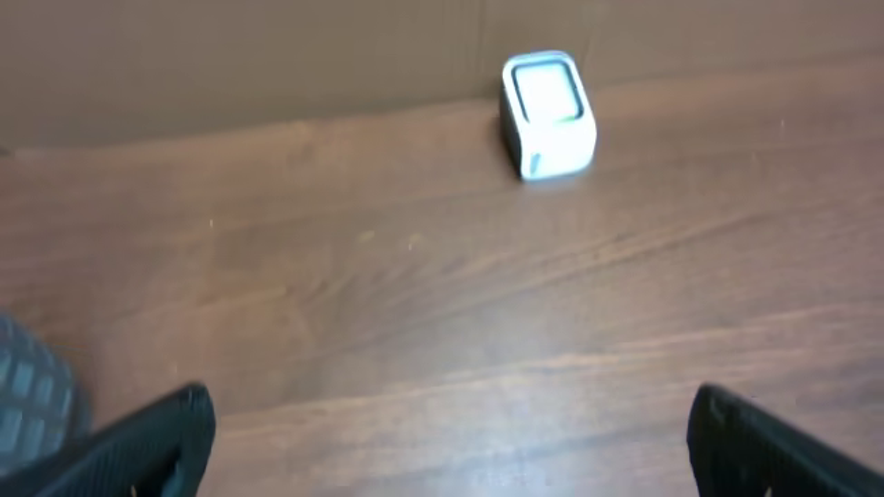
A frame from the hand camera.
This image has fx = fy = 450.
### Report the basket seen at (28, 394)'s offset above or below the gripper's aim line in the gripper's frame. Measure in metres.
down 0.149 meters

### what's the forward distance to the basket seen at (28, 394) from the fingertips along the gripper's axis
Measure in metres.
0.157 meters

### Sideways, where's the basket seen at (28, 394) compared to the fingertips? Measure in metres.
left 0.283 meters

